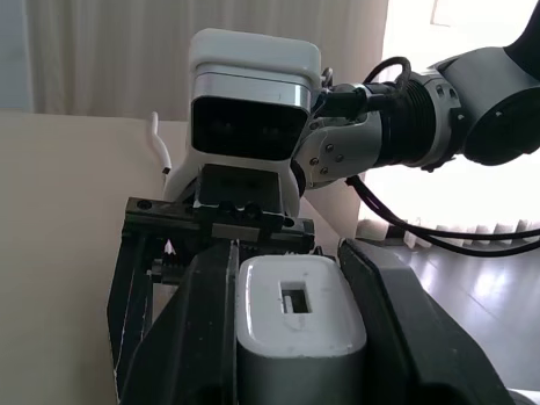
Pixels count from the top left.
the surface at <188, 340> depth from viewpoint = 2.4 in
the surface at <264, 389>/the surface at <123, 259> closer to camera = The surface at <264, 389>
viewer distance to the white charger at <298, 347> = 2.8 in
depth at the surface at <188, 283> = 3.0 in
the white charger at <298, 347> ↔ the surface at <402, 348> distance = 0.6 in
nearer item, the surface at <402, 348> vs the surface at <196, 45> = The surface at <402, 348>
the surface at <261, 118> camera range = 6.1 in
